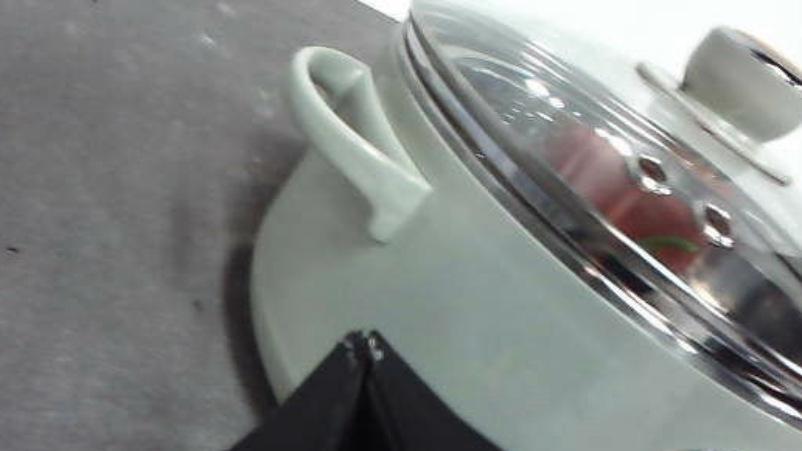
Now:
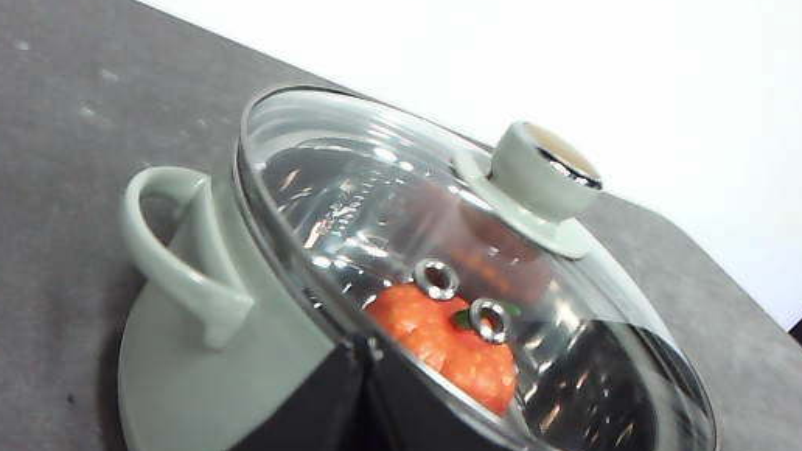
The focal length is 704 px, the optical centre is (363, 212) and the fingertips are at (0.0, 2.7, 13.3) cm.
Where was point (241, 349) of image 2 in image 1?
[412, 241]
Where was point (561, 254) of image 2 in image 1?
[770, 174]
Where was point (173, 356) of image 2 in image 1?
[325, 252]
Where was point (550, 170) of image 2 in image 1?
[766, 74]
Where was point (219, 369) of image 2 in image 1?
[383, 265]
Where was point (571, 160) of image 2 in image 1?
[789, 68]
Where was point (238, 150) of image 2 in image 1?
[405, 27]
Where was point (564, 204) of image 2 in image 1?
[778, 116]
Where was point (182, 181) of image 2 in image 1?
[344, 67]
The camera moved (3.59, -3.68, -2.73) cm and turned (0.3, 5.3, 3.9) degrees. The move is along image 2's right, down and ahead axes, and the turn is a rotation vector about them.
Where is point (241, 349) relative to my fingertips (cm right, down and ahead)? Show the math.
Match in image 1: (412, 241)
Lens distortion: small
Corrected for the turn = (412, 241) rotated by (-0.3, -5.3, -3.9) degrees = (349, 243)
Parallax in x = 349 − 241 = 108 px
Pixels from centre = 349 − 363 = -14 px
Depth = (focal length × move right − pixels from centre × move ahead) / parallax = (704 × 3.59 − (-14) × (-2.73)) / 108 = (2527.36 − 38.22) / 108 = 2489.14 / 108 = 23.0 cm
Right of the camera = (x − centre x) × depth / focal length = (241 − 363) × 23.0 / 704 = -4.0 cm
Down from the camera = (y − centre y) × depth / focal length = (349 − 212) × 23.0 / 704 = 4.5 cm
From the fingertips = (right, down, depth) − fingertips = (-4.0, 4.5, 23.0) − (0.0, 2.7, 13.3) = (-4.0, 1.8, 9.7) cm
Would closing now pinch that exact spot? no
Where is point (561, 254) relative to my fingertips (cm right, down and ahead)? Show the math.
Match in image 1: (770, 174)
Lens distortion: small
Corrected for the turn = (770, 174) rotated by (-0.3, -5.3, -3.9) degrees = (684, 155)
Parallax in x = 684 − 561 = 123 px
Pixels from centre = 684 − 363 = 321 px
Depth = (focal length × move right − pixels from centre × move ahead) / parallax = (704 × 3.59 − 321 × (-2.73)) / 123 = (2527.36 − (-876.33)) / 123 = 3403.69 / 123 = 27.7 cm
Right of the camera = (x − centre x) × depth / focal length = (561 − 363) × 27.7 / 704 = 7.8 cm
Down from the camera = (y − centre y) × depth / focal length = (254 − 212) × 27.7 / 704 = 1.7 cm
From the fingertips = (right, down, depth) − fingertips = (7.8, 1.7, 27.7) − (0.0, 2.7, 13.3) = (7.8, -1.0, 14.4) cm
Would closing now pinch that exact spot? no
